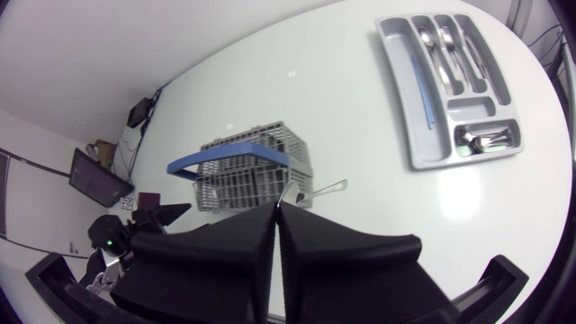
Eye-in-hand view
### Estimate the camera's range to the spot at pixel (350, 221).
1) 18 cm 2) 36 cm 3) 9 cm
2)

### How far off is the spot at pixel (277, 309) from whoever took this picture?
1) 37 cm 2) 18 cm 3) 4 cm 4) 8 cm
1)

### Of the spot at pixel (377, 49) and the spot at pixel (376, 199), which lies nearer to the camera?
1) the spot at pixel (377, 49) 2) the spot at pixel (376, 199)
2)

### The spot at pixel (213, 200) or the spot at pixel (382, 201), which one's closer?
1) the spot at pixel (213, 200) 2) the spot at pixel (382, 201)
2)

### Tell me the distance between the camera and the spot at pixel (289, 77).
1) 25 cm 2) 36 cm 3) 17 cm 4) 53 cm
4)

